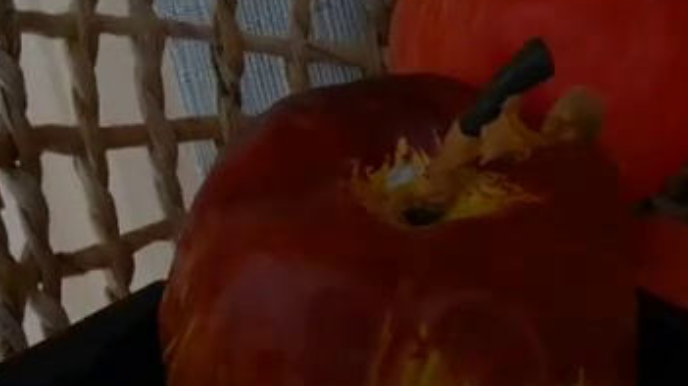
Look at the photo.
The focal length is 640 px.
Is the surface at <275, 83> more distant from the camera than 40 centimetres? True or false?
false
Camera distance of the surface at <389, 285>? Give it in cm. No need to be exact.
8 centimetres or so.
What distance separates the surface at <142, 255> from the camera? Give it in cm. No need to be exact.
17 centimetres, roughly.
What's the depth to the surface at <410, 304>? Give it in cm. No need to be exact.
The depth is 8 centimetres.
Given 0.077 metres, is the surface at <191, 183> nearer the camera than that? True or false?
false
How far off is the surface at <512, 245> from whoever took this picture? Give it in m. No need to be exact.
About 0.09 metres.
